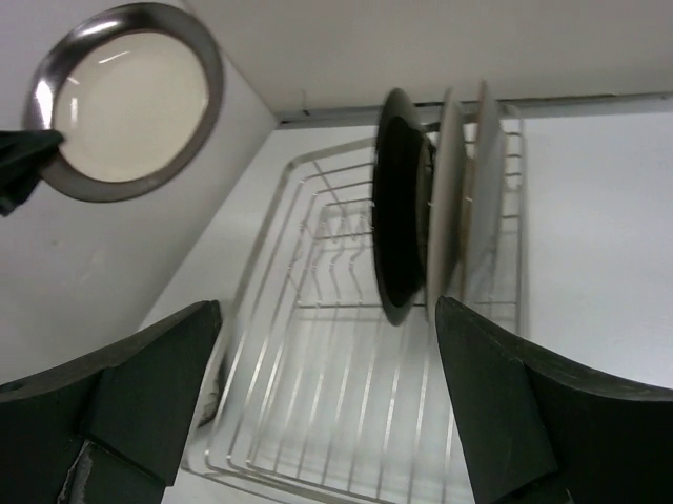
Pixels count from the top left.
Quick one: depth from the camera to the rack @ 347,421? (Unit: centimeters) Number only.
42.8
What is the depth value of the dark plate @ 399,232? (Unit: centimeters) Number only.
33.8
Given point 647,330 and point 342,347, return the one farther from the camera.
point 342,347
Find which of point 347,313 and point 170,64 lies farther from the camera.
point 347,313
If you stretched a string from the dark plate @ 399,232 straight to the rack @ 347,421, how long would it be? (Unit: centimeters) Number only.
21.4
